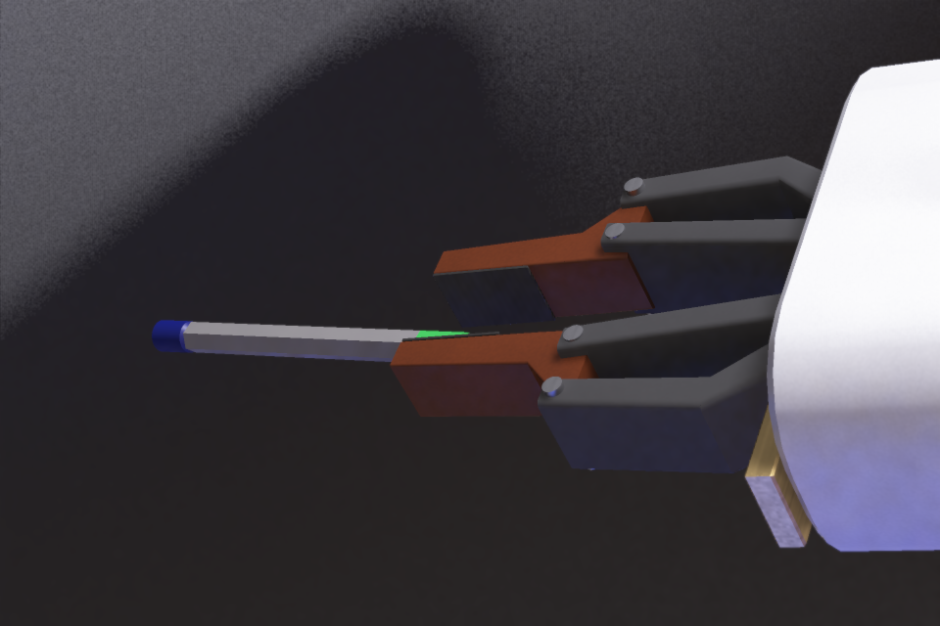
* **point (427,85) distance from lens:** 63.1 cm.
* **point (786,157) distance from lens:** 49.1 cm.
* **the pencil near (283,339) distance from lens:** 53.2 cm.
* **point (247,256) distance from lens:** 62.1 cm.
